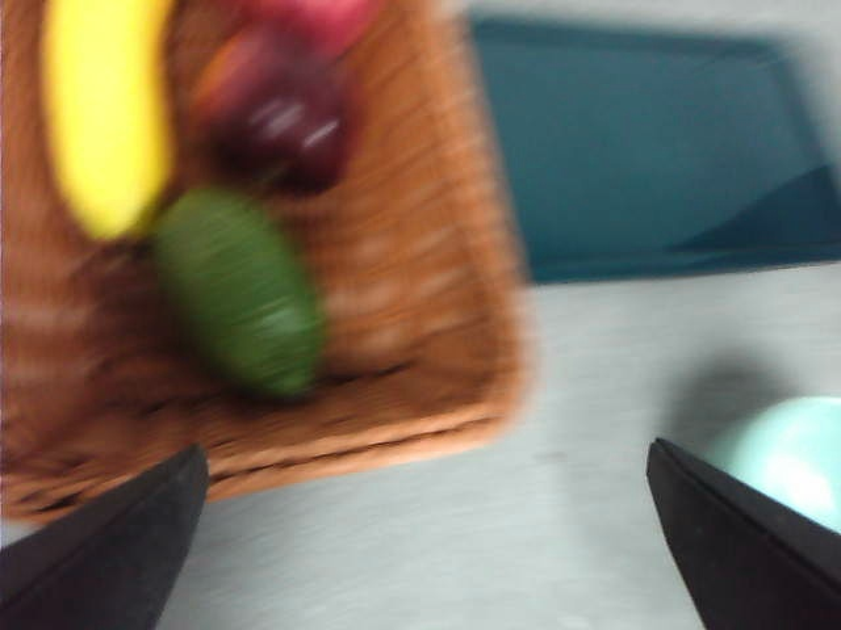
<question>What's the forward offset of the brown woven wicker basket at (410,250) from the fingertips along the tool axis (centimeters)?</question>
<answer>16.5 centimetres</answer>
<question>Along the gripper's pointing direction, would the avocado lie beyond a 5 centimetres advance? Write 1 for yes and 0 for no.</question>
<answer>1</answer>
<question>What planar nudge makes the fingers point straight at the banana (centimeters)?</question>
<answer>left by 12.7 centimetres and up by 6.1 centimetres</answer>
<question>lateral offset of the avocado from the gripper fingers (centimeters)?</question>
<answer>left by 7.1 centimetres</answer>
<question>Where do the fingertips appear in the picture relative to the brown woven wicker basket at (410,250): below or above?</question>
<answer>below</answer>
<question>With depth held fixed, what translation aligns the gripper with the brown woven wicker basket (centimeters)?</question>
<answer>left by 1.0 centimetres and up by 0.3 centimetres</answer>
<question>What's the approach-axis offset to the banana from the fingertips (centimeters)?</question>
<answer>14.2 centimetres</answer>
